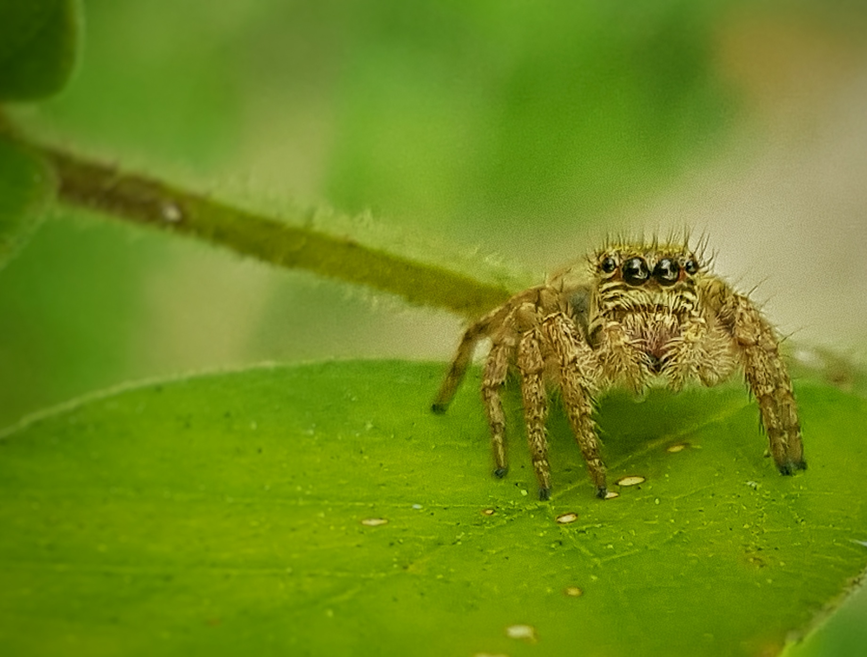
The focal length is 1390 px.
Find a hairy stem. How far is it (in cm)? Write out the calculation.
Location: (264, 238)
Edge pixels: (42, 151), (499, 304)
Size in pixels = √((499 - 42)² + (304 - 151)²) = 482 px
True size ≈ 1.3 cm
Depth = focal length × true size / size in pixels = 1390 × 1.3 / 482 = 3.7 cm
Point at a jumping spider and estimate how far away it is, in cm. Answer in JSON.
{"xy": [625, 349], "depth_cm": 3.9}
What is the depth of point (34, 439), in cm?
3.1
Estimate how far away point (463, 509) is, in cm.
3.2
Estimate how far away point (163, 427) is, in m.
0.032
